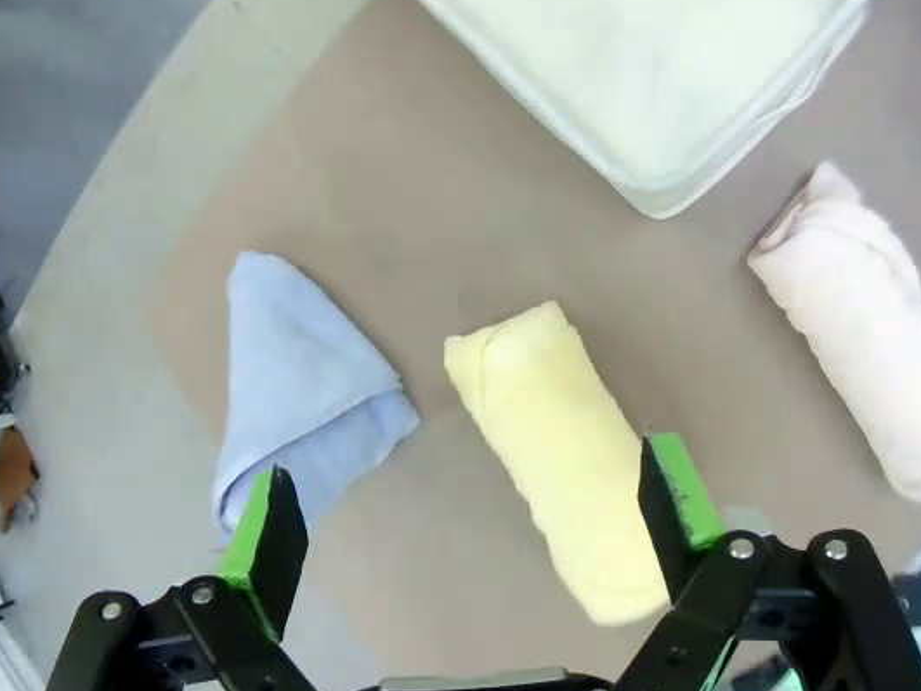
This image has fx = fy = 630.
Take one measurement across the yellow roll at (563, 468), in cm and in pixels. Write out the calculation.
Real span ~ 8.3 cm
Opposite edges: (518, 494), (632, 431)
Apparent span = sqrt((632 - 518)**2 + (494 - 431)**2) = 130 px
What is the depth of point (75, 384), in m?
2.072
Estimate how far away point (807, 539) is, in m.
0.351
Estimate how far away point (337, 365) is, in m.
0.437
